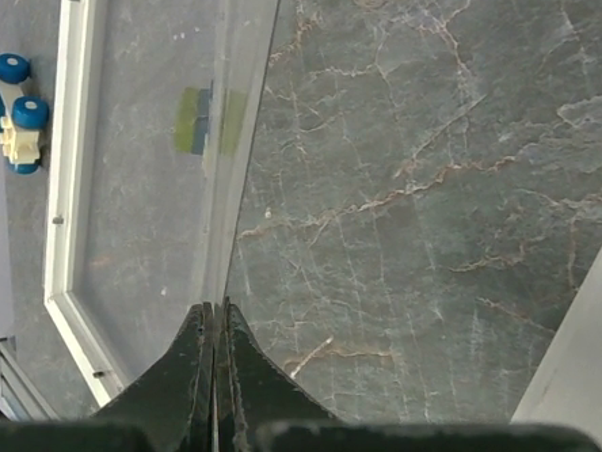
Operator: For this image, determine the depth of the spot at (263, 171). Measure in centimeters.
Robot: The spot at (263, 171) sits about 23.5cm away.
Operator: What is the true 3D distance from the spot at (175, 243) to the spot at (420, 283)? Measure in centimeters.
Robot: My estimate is 15.5cm.
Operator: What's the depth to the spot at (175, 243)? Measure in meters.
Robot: Depth: 0.298m.
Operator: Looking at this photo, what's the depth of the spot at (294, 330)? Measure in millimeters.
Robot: Maybe 226mm.
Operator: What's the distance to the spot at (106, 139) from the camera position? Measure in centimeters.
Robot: I'd say 35.6cm.
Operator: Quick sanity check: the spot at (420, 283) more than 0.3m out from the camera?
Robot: no
